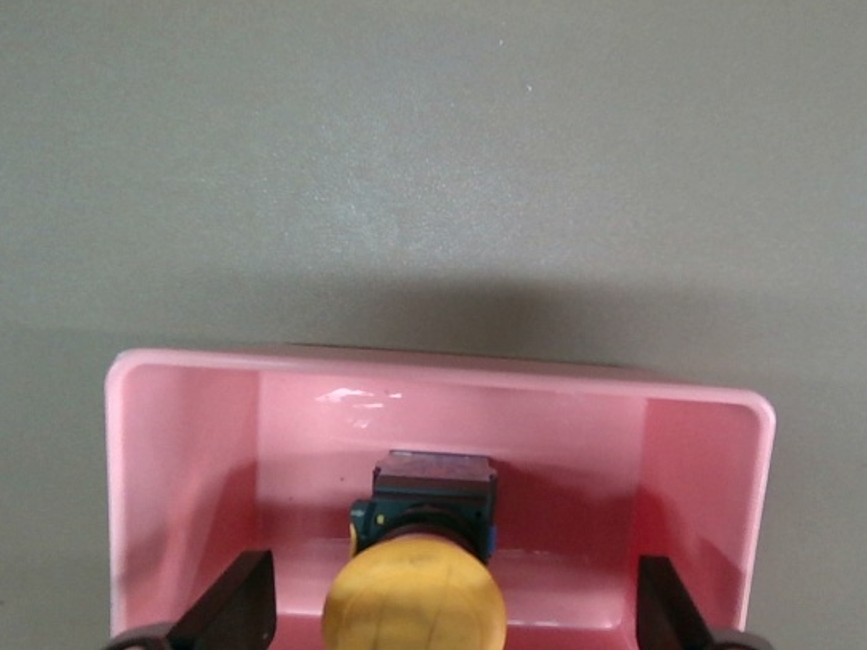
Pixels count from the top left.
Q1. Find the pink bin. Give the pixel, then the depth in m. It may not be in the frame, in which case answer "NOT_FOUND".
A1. (436, 369), 0.140 m

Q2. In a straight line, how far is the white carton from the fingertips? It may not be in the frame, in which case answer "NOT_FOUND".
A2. NOT_FOUND

